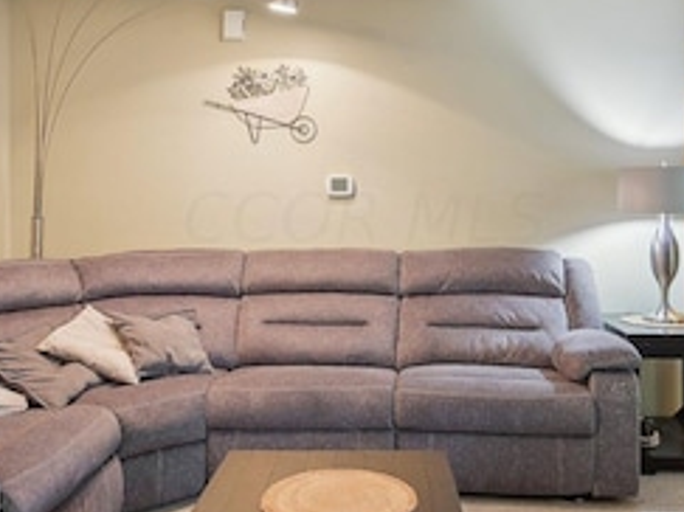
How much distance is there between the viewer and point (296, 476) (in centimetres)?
224

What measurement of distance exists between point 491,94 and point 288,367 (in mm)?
1873

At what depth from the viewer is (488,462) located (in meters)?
3.14

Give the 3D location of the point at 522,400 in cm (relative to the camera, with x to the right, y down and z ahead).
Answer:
(72, 57, 310)

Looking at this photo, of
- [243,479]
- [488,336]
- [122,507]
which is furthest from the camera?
[488,336]

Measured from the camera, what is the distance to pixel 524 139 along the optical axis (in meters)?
4.21

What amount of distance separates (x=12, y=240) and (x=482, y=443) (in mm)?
2916

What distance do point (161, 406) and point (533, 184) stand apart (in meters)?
2.32

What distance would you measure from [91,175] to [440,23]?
7.00 feet

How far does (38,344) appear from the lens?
328cm

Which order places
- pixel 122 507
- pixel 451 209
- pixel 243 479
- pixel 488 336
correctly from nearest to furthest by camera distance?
pixel 243 479
pixel 122 507
pixel 488 336
pixel 451 209

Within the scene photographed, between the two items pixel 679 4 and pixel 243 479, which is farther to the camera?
pixel 679 4

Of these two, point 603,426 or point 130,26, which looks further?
point 130,26

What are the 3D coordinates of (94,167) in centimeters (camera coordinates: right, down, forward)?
(-139, -51, 437)

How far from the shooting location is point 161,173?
14.2ft

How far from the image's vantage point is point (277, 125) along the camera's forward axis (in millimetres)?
4279

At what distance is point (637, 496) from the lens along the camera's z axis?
124 inches

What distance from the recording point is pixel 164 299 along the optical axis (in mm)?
3822

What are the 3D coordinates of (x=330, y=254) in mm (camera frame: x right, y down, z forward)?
(-54, -15, 3932)

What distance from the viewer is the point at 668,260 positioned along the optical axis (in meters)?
3.84

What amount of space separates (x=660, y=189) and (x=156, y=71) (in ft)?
9.01

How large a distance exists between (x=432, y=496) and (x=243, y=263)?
6.80 ft

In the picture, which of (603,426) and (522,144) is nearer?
(603,426)
